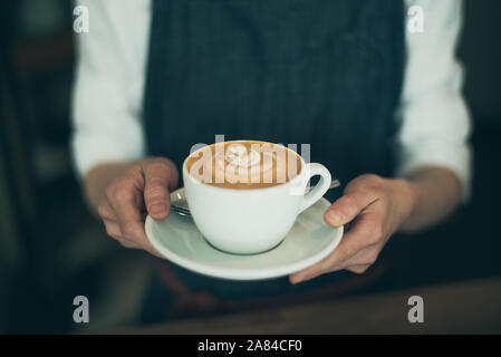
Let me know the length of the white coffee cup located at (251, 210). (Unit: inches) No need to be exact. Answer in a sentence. Judging from the image, the white coffee cup located at (251, 210) is about 4 inches long.
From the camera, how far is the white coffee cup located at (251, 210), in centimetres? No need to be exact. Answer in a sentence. From the viewpoint of this photo, the white coffee cup located at (251, 210) is 54 centimetres away.
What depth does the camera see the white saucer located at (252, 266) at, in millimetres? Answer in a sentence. From the viewpoint of this photo, the white saucer located at (252, 266) is 551 millimetres away.
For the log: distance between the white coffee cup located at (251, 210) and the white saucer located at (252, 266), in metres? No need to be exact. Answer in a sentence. Taking depth into account, the white coffee cup located at (251, 210) and the white saucer located at (252, 266) are 0.04 metres apart.
